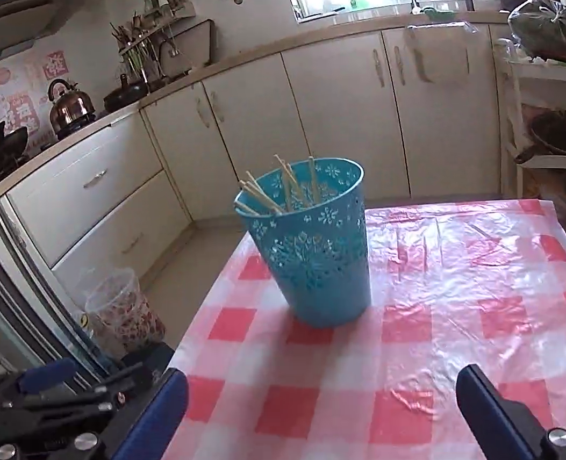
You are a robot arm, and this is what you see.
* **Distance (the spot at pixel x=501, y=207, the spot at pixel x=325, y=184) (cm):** 29
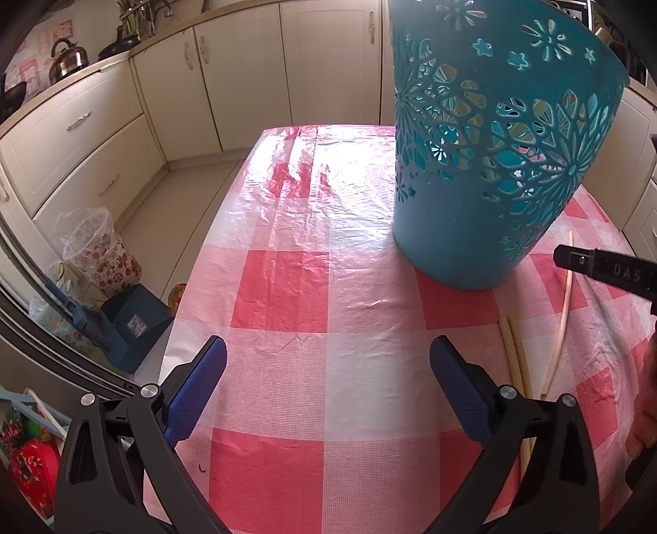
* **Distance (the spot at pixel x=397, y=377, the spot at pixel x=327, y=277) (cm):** 7
